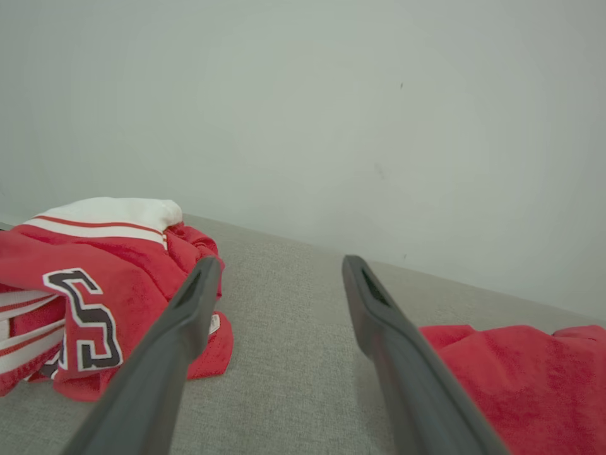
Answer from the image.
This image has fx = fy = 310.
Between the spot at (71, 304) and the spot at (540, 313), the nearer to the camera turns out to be the spot at (71, 304).
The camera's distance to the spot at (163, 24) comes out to 20 inches.
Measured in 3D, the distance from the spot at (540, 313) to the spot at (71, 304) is 20 inches.
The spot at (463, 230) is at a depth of 27 inches.
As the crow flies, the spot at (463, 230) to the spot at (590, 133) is 11 inches.
